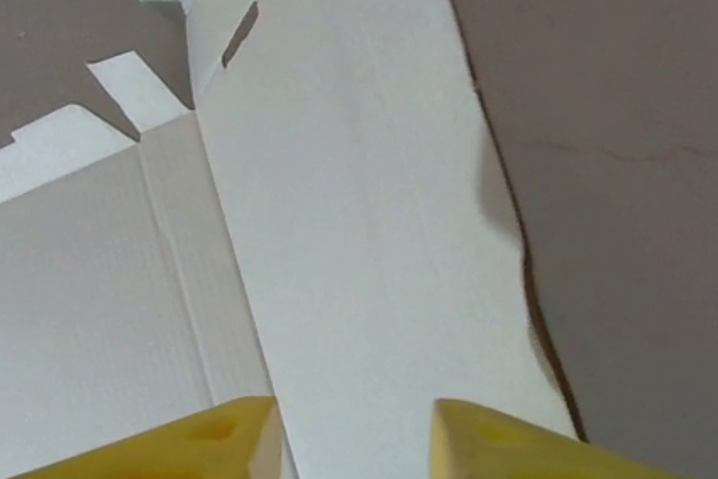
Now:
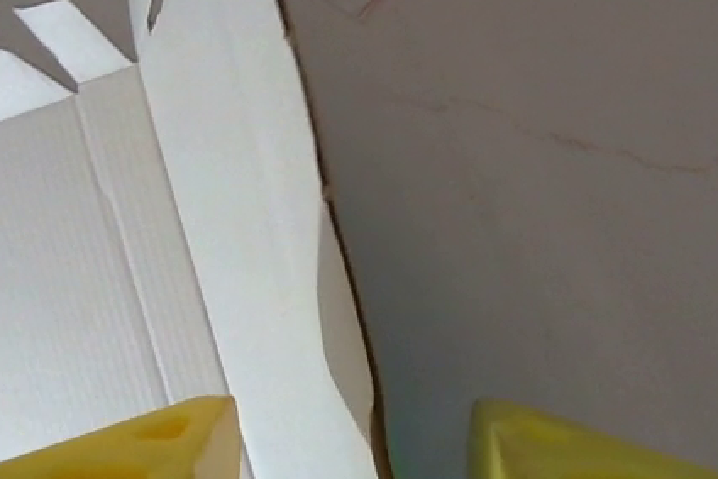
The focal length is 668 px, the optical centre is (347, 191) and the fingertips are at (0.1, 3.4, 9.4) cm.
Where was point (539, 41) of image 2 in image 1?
[514, 63]
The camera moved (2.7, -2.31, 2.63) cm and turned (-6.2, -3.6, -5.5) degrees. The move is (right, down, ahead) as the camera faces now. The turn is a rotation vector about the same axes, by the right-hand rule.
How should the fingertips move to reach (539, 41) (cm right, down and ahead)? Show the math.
Match in image 1: (514, 63)
Lens distortion: small
Without the rotation = (514, 63) rotated by (6.2, 3.6, 5.5) degrees = (580, 3)
Shift in x = 580 - 539 = 41 px
Pixels from centre = 580 - 347 = 233 px
Depth = (focal length * move right - pixels from centre * move ahead) / shift = (668 * 2.7 - 233 * 2.63) / 41 = (1803.6 - 612.79) / 41 = 1190.81 / 41 = 29.0 cm
Right of the camera = (x - centre x) * depth / focal length = (539 - 347) * 29.0 / 668 = 8.3 cm
Down from the camera = (y - centre y) * depth / focal length = (41 - 191) * 29.0 / 668 = -6.5 cm
Offset = (right, down, depth) - fingertips = (8.3, -6.5, 29.0) - (0.1, 3.4, 9.4) = (8.2, -9.9, 19.6) cm
Between the fingers? no
